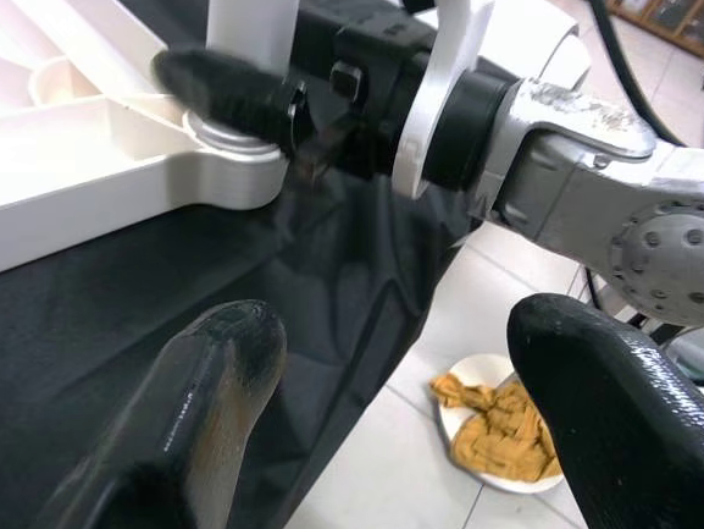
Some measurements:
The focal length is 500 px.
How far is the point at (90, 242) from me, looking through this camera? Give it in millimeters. 233
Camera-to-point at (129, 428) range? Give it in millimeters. 60
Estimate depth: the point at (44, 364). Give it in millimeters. 193
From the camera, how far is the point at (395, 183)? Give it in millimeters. 194
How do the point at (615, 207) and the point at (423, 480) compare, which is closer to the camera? point at (615, 207)
